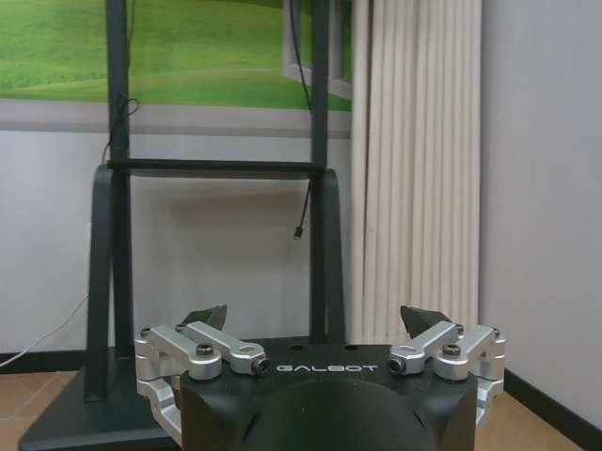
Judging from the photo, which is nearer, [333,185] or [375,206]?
[333,185]

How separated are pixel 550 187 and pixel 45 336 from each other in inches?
54.36

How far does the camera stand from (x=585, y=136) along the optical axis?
0.751 m

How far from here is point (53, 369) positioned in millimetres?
1051

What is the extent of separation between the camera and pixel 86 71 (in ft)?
3.325

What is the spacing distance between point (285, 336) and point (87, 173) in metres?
0.746

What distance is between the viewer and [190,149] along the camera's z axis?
41.93 inches

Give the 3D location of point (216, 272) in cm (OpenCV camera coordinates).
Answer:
(-23.8, 13.1, 110.4)

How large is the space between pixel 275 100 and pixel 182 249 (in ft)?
1.704

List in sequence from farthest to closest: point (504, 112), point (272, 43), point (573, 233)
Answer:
1. point (272, 43)
2. point (504, 112)
3. point (573, 233)

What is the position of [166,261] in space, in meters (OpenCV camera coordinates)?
(-0.384, 0.096, 1.083)

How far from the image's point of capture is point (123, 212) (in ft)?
3.027

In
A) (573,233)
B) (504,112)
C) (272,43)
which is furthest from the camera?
(272,43)

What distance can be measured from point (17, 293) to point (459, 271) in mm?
1253

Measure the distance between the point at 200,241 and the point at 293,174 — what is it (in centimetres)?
36.5

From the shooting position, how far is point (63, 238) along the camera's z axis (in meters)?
1.039

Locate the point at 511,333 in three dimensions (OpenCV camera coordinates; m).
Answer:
(0.563, 0.273, 0.959)

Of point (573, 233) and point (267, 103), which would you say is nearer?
point (573, 233)

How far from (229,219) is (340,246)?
382 mm

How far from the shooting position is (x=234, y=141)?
3.537 ft

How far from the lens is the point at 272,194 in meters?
1.104

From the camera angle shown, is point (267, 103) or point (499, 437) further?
point (267, 103)

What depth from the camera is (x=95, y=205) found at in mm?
793
